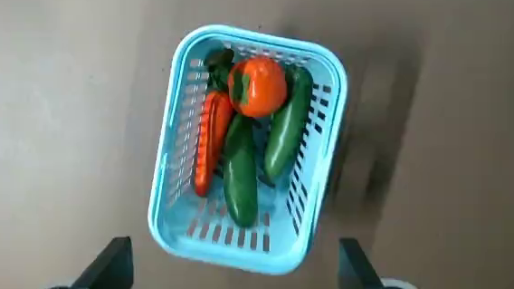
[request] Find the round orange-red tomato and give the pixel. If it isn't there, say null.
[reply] (256,87)
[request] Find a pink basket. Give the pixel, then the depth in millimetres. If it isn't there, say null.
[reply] null
